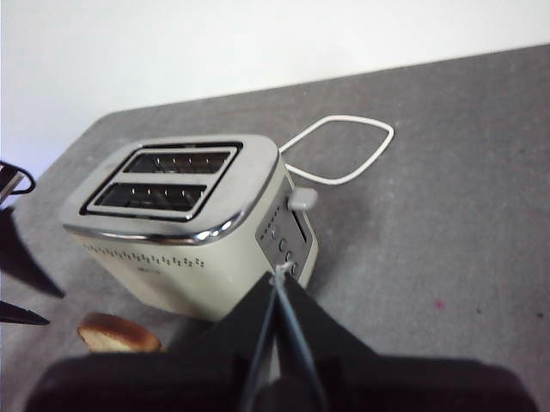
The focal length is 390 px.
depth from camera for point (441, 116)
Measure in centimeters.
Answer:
62 cm
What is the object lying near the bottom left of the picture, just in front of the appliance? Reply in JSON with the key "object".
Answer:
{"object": "slice of bread"}
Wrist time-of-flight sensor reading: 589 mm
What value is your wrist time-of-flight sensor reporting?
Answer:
589 mm
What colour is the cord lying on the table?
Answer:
White
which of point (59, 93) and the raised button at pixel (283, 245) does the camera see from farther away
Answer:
point (59, 93)
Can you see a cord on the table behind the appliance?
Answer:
Yes, there is.
